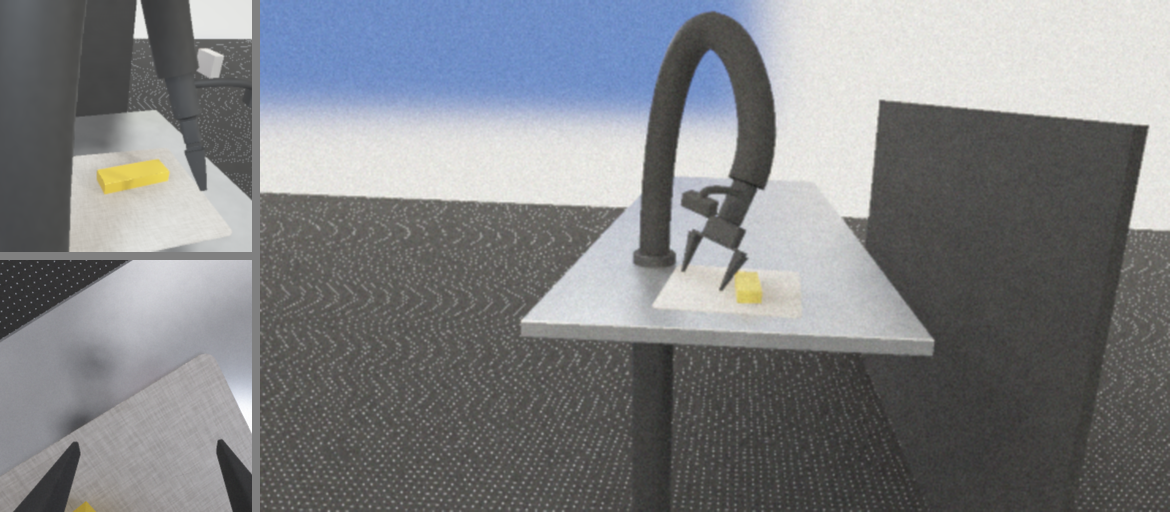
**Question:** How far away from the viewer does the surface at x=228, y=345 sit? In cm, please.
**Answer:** Approx. 18.0 cm.

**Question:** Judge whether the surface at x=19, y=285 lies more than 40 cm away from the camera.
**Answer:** Yes.

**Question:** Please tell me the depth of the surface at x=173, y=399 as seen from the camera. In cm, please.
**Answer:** Approx. 17.7 cm.

